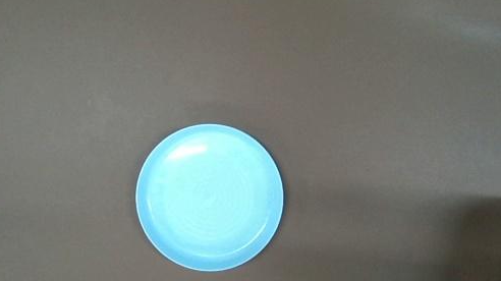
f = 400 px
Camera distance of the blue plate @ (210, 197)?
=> 510 mm
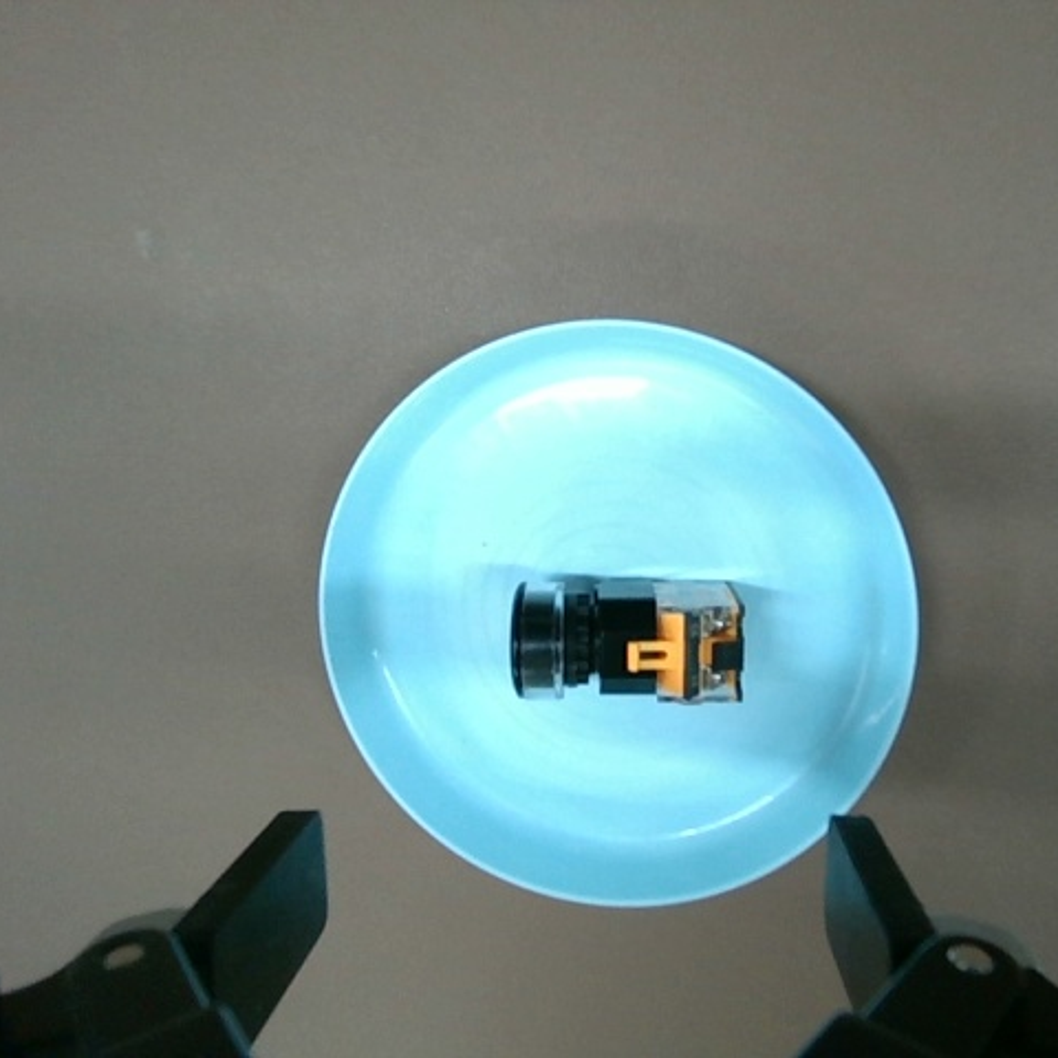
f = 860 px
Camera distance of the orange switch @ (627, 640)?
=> 242 mm
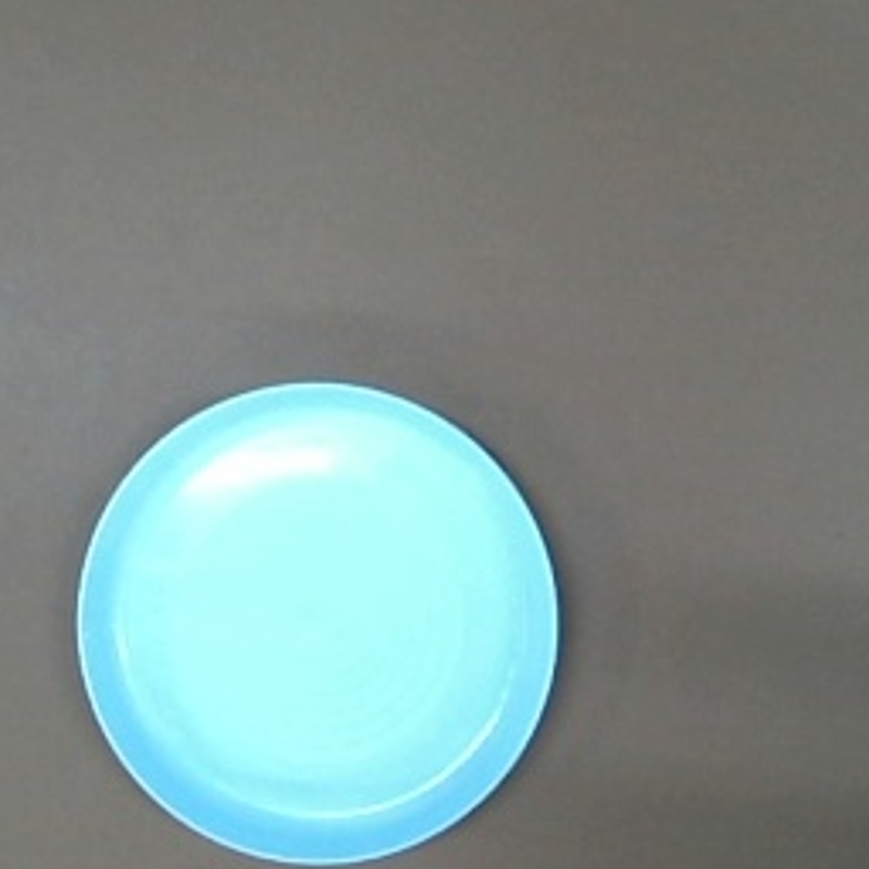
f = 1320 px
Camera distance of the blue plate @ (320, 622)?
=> 520 mm
